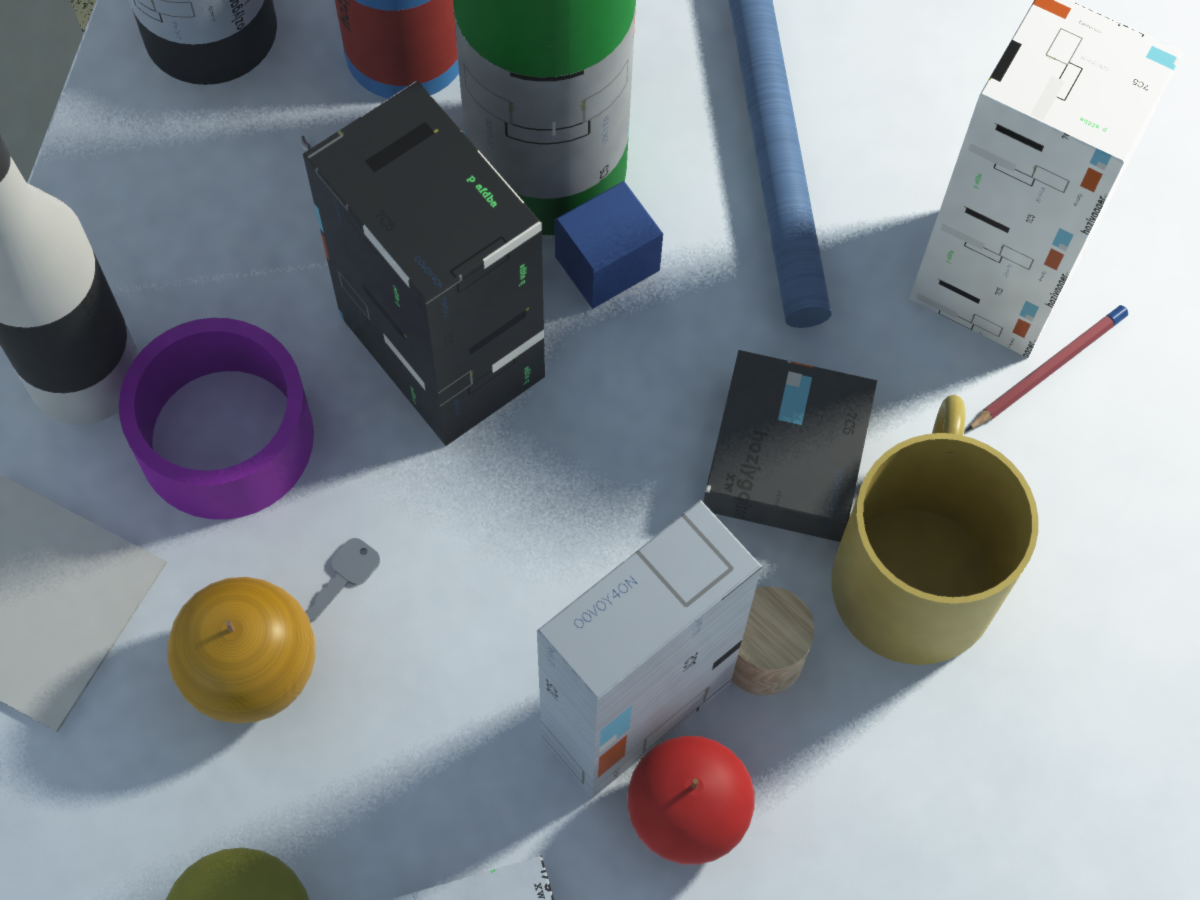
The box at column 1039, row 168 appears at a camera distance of 92.9 cm.
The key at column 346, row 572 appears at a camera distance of 102.5 cm.
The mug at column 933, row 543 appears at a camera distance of 103.4 cm.
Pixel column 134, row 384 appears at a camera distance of 101.4 cm.
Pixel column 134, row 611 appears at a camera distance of 101.6 cm.
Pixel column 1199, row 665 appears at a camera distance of 101.6 cm.
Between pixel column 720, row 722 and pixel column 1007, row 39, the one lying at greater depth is pixel column 1007, row 39.
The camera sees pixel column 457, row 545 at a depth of 103.4 cm.
